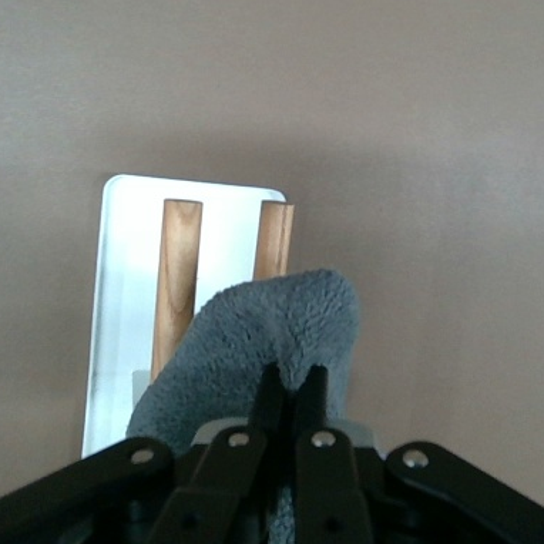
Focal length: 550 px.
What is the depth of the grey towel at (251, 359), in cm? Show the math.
Physical span ~ 6.2 cm
Edges: (154, 382), (356, 335)
Apparent span = sqrt((356 - 154)**2 + (382 - 335)**2) = 207 px
Distance = focal length * physical span / apparent span = 550 * 6.2 / 207 = 16.5 cm
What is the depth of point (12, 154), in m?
0.302
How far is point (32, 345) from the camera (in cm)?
31.5
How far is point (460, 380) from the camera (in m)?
0.407
